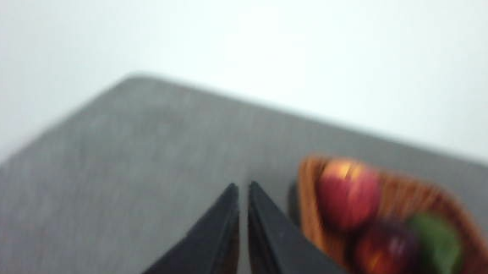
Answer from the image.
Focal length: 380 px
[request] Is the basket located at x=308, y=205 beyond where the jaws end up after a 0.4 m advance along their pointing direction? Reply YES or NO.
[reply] NO.
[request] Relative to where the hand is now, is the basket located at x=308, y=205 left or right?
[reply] Right.
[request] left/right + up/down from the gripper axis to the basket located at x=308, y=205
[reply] Right: 0.064 m, down: 0.165 m.
